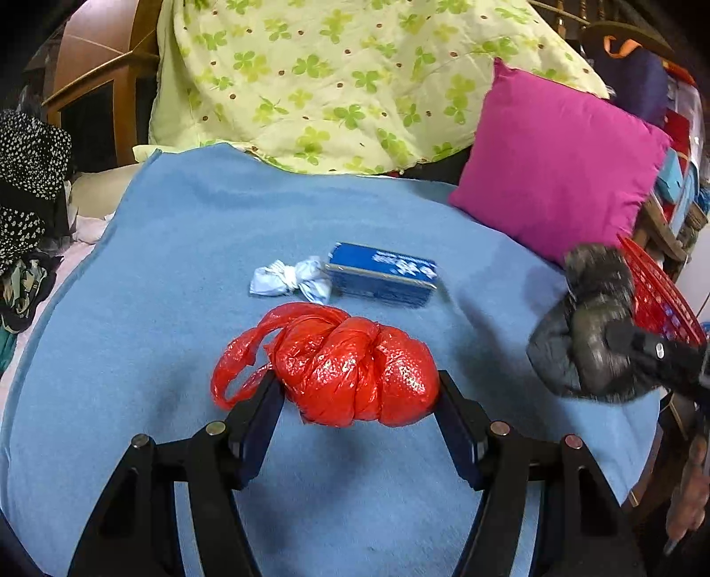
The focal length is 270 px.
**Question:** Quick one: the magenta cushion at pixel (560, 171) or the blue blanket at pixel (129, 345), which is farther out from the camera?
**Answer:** magenta cushion

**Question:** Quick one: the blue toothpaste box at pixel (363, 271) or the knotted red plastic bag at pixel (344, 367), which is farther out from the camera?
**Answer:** blue toothpaste box

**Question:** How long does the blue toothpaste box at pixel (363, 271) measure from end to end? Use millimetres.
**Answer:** 91

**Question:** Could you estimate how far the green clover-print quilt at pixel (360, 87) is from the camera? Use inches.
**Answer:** 27.2

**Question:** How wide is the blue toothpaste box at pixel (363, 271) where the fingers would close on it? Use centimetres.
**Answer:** 4.4

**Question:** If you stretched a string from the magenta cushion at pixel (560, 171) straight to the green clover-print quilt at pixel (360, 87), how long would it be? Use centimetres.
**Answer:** 70.3

